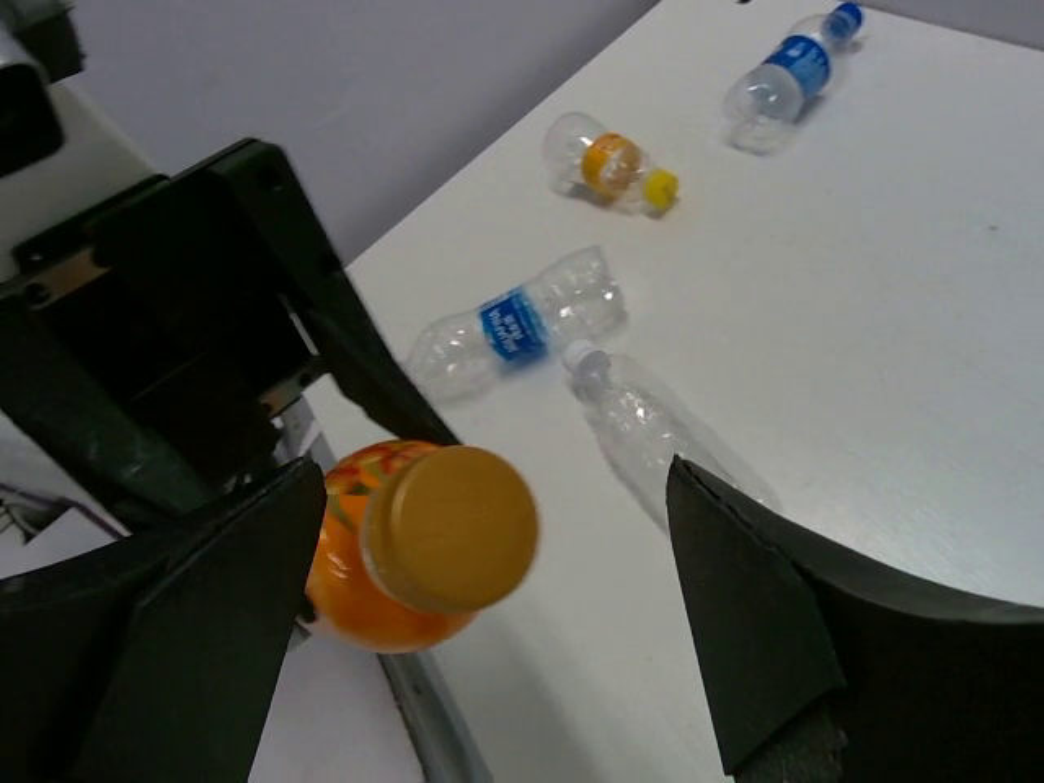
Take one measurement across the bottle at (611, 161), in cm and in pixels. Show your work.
Physical span ≈ 6.0 cm
Edge pixels: (600, 197), (620, 135)
Span in the image = √((620 - 600)² + (197 - 135)²) = 65 px
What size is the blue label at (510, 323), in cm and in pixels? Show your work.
Physical span ≈ 5.7 cm
Edge pixels: (498, 299), (527, 356)
Span in the image = √((527 - 498)² + (356 - 299)²) = 64 px
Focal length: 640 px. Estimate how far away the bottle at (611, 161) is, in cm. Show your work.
Distance = focal length · physical span / span in the image = 640 · 6.0 / 65 = 59.1 cm
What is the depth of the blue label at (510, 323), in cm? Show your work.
Distance = focal length · physical span / span in the image = 640 · 5.7 / 64 = 57.0 cm
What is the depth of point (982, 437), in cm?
40.6
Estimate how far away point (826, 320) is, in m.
0.490
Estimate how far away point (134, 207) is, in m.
0.180
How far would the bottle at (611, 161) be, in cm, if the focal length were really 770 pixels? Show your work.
Distance = focal length · physical span / span in the image = 770 · 6.0 / 65 = 71.1 cm
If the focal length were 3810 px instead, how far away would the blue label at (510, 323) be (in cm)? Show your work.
Distance = focal length · physical span / span in the image = 3810 · 5.7 / 64 = 339.3 cm
